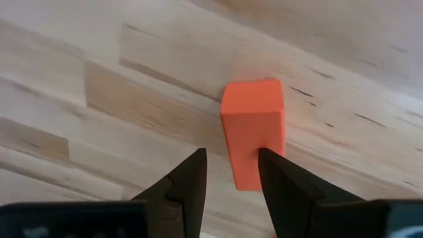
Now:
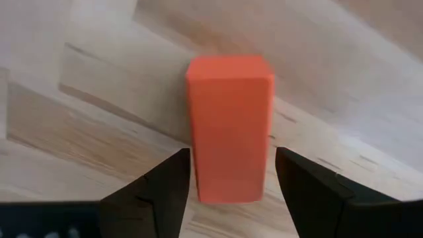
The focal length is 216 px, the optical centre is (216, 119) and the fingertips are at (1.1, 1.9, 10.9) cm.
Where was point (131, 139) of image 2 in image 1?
[179, 103]
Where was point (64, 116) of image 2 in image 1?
[125, 86]
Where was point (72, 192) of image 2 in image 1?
[137, 149]
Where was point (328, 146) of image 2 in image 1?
[370, 103]
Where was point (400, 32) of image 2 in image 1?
out of view
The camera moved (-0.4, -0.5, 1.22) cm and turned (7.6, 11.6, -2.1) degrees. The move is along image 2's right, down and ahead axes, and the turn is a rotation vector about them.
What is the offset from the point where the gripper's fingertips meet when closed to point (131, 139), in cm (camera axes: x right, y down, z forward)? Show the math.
Same point in image 1: (179, 103)
Lens distortion: small
Without the rotation = (179, 103) rotated by (-7.6, -11.6, 2.1) degrees = (132, 129)
Shift in y = 129 - 139 = -10 px
Pixels from centre = 129 - 119 = 10 px
Depth = (focal length × move down - pixels from centre × move ahead) / shift = (216 × (-0.5) - 10 × 1.22) / (-10) = (-108 - 12.2) / (-10) = -120.2 / (-10) = 12.0 cm
Right of the camera = (x - centre x) × depth / focal length = (131 - 216) × 12.0 / 216 = -4.7 cm
Down from the camera = (y - centre y) × depth / focal length = (139 - 119) × 12.0 / 216 = 1.1 cm
Offset = (right, down, depth) - fingertips = (-4.7, 1.1, 12.0) - (1.1, 1.9, 10.9) = (-5.8, -0.8, 1.1) cm
Is that point where the fingertips would close? no
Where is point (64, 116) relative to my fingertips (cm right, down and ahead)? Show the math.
Same point in image 1: (125, 86)
Lens distortion: small
Without the rotation = (125, 86) rotated by (-7.6, -11.6, 2.1) degrees = (70, 108)
Shift in y = 108 - 116 = -8 px, too small to triangulate
Depth by eye ≈ 11.3 cm
Right of the camera ≈ -8.1 cm
Down from the camera ≈ -0.2 cm
Offset = (right, down, depth) - fingertips = (-8.1, -0.2, 11.3) - (1.1, 1.9, 10.9) = (-9.2, -2.1, 0.4) cm
Is that point where the fingertips would close? no
